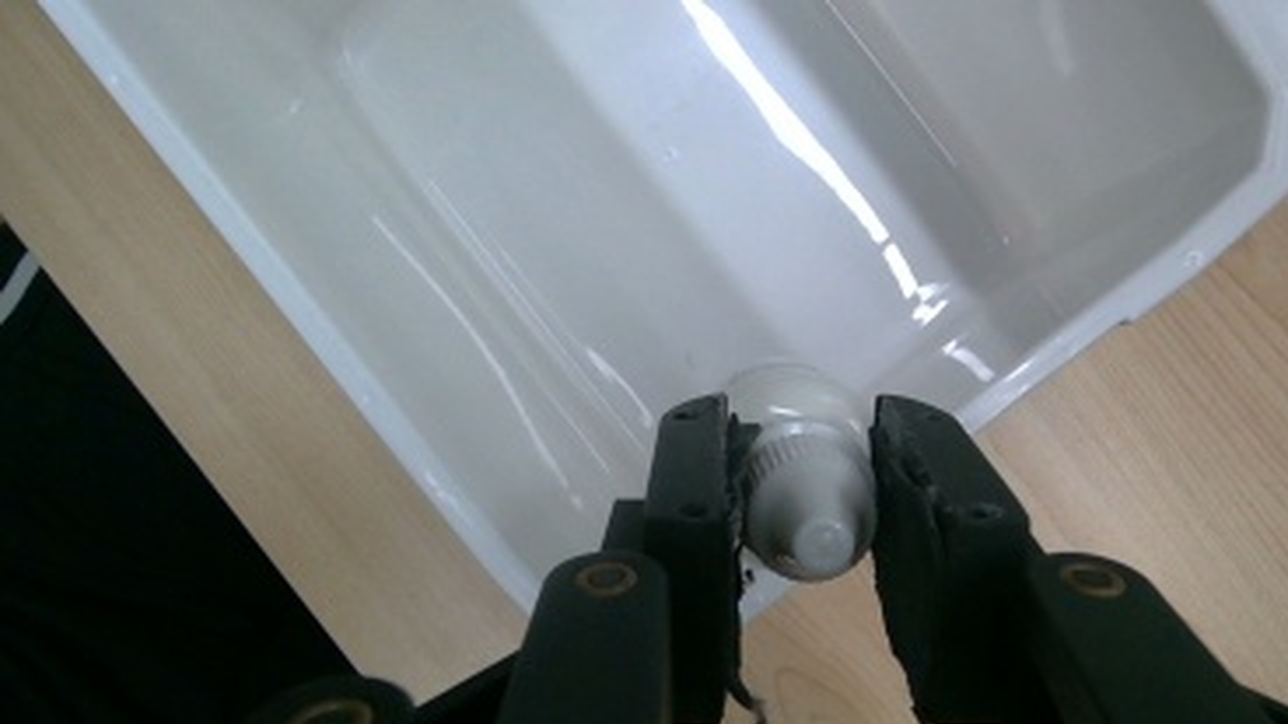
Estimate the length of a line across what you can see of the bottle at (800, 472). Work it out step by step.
Physical size ≈ 1.7 cm
Edge pixels: (746, 480), (870, 463)
Apparent size = √((870 - 746)² + (480 - 463)²) = 125 px
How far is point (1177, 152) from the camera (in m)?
0.170
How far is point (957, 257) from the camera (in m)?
0.264
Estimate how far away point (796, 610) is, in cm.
27.4
